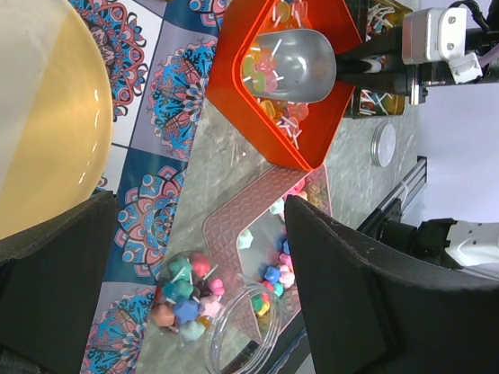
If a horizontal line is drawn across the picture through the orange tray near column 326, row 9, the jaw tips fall below it.
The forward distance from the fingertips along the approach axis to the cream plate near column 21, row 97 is 95 millimeters.
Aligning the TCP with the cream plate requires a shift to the left.
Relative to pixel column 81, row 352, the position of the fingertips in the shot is higher.
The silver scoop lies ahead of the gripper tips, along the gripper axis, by 256 millimeters.
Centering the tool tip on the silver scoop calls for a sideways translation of 102 millimeters to the right.
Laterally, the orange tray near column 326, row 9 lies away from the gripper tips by 137 millimeters to the right.
